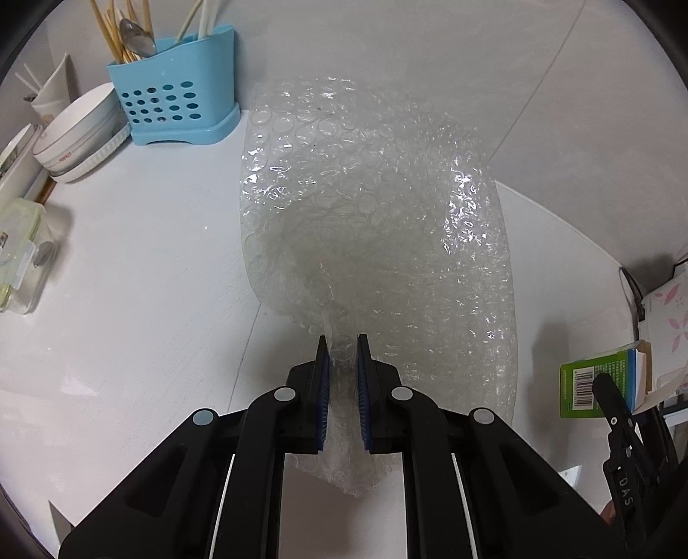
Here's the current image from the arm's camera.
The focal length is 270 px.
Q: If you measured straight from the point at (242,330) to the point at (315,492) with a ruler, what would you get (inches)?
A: About 5 inches.
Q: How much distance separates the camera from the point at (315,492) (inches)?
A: About 5 inches.
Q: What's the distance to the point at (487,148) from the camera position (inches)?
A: About 10 inches.
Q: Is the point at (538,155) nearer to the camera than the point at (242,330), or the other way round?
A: The point at (242,330).
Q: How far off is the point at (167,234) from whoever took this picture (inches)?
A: About 8 inches.
